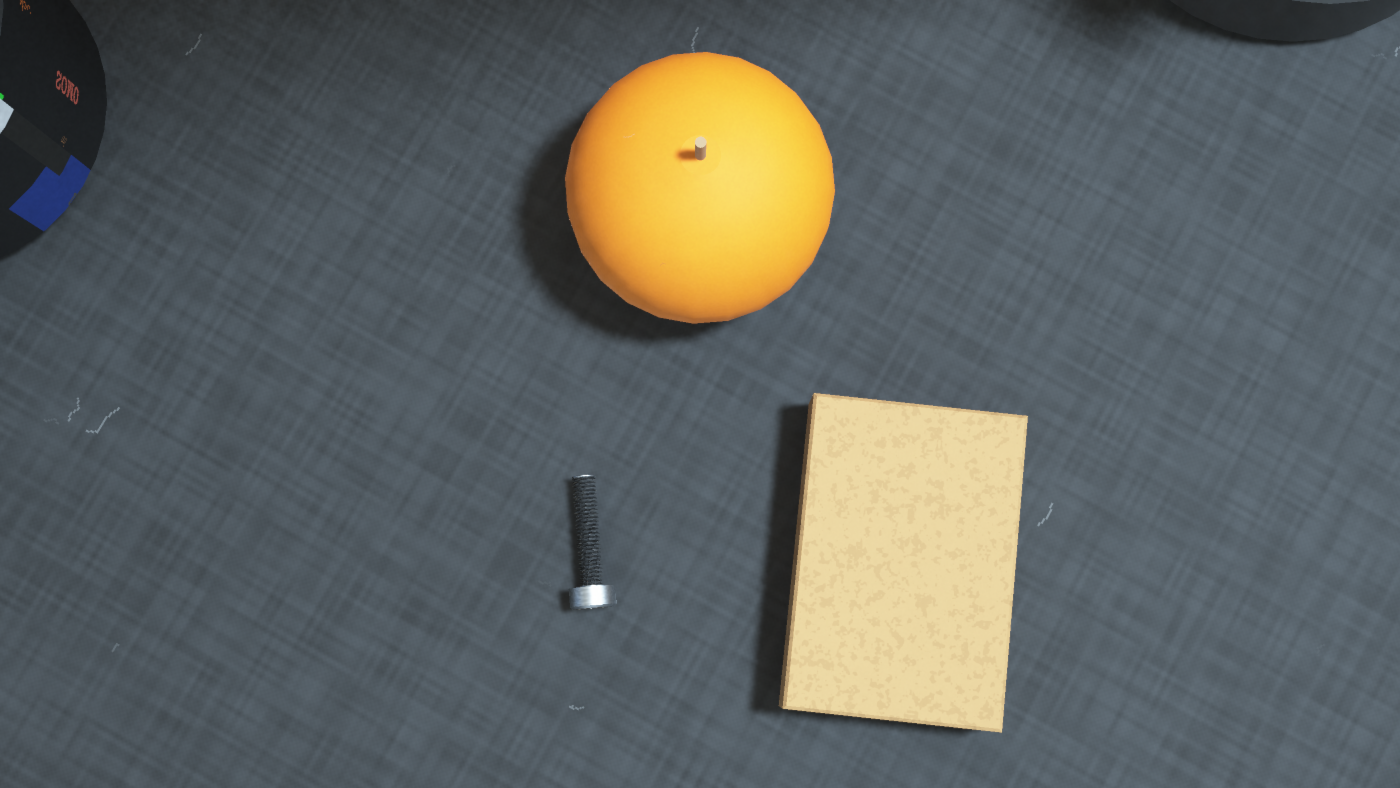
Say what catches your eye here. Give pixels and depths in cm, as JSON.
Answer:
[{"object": "bolt", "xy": [588, 550], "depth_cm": 43.2}]

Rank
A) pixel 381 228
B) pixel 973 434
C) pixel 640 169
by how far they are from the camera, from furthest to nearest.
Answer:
pixel 381 228
pixel 973 434
pixel 640 169

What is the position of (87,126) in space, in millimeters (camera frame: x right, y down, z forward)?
(-152, -66, 437)

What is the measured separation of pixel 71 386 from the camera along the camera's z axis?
17.51 inches

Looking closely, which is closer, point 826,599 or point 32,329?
point 826,599

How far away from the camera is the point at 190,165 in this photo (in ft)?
1.486

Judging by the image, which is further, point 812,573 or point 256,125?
point 256,125

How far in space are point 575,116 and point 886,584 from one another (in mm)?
144

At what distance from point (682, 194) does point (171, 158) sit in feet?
0.479

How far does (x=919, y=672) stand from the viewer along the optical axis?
41.6cm

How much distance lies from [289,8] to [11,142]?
8.7cm

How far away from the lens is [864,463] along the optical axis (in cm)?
42.3

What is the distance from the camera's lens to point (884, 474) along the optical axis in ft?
1.385

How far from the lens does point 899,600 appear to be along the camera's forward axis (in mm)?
418

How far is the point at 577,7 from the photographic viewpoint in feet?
1.507

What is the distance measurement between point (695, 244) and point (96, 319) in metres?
0.161

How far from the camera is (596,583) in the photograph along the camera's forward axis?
431 mm

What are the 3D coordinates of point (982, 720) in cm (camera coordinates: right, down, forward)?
(6.6, 7.7, 41.4)
